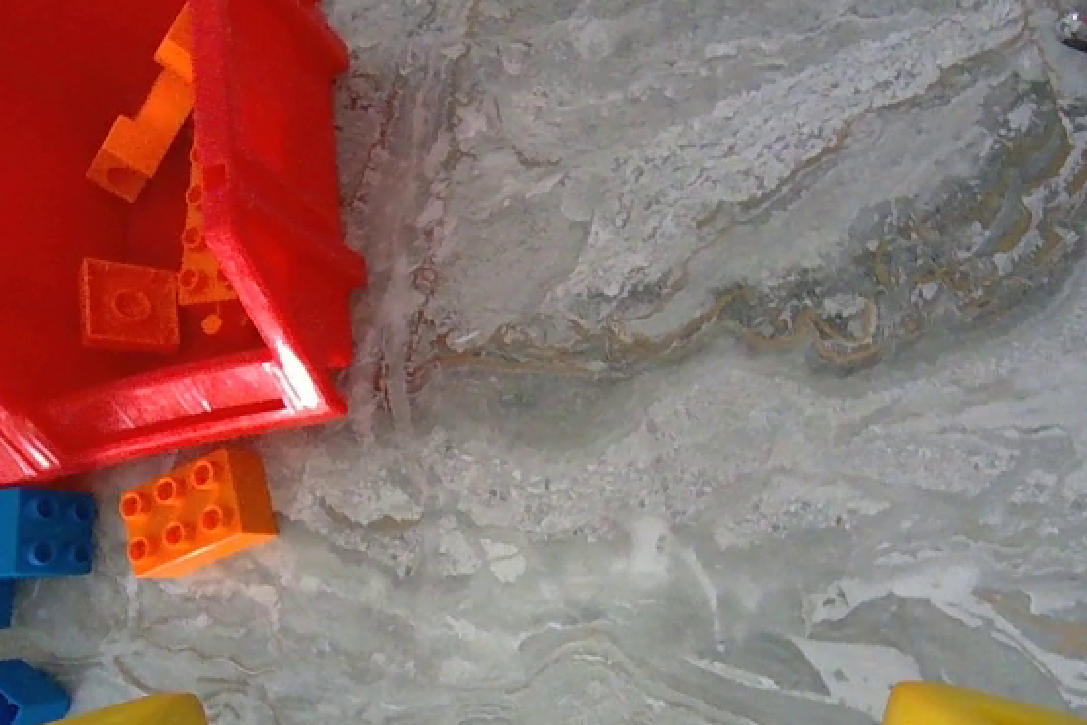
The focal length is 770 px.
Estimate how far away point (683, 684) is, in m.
0.220
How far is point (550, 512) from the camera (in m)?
0.241
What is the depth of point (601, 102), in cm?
25.8
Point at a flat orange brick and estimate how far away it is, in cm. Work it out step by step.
Position in the image: (198, 512)
Edge pixels: (127, 542), (269, 484)
Span in the image = √((269 - 127)² + (542 - 484)²) = 153 px
Actual span ≈ 5.1 cm
Depth = focal length × actual span / span in the image = 770 × 5.1 / 153 = 25.7 cm
